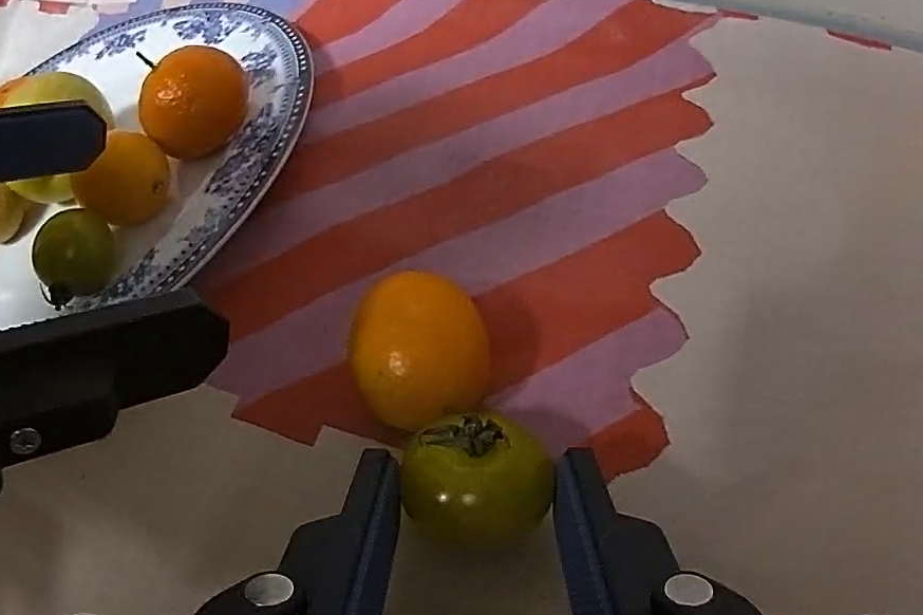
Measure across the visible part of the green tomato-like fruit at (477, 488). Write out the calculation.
Actual span ≈ 2.5 cm
Endpoints: (477, 412), (477, 548)
Span in the image = 548 - 412 = 136 px
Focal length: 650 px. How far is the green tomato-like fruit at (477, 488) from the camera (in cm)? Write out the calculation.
Distance from the camera = focal length * actual span / span in the image = 650 * 2.5 / 136 = 11.9 cm
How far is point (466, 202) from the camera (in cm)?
18.8
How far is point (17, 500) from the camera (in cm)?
14.3
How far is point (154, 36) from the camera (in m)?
0.270
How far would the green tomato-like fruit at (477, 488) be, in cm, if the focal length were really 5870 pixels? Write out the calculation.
Distance from the camera = focal length * actual span / span in the image = 5870 * 2.5 / 136 = 107.9 cm
